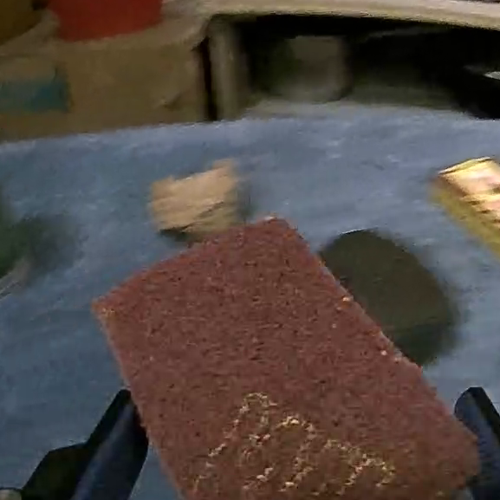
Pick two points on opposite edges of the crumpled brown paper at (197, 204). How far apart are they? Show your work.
Physical size ≈ 6.2 cm
Opposite edges: (151, 219), (242, 190)
Apparent size = √((242 - 151)² + (219 - 190)²) = 96 px
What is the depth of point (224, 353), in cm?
10.9
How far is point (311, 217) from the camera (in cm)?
34.8
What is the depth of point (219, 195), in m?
0.32
